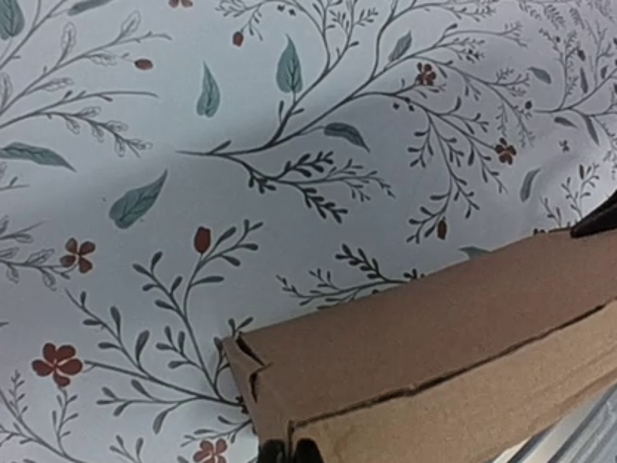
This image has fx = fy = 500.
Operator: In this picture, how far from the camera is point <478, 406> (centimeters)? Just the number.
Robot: 13.7
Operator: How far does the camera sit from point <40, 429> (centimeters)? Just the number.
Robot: 17.8
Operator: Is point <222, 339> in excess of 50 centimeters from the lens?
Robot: Nope
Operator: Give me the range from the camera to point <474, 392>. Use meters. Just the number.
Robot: 0.137
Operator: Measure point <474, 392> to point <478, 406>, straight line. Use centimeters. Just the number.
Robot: 0.5
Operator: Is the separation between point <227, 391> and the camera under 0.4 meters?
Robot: Yep
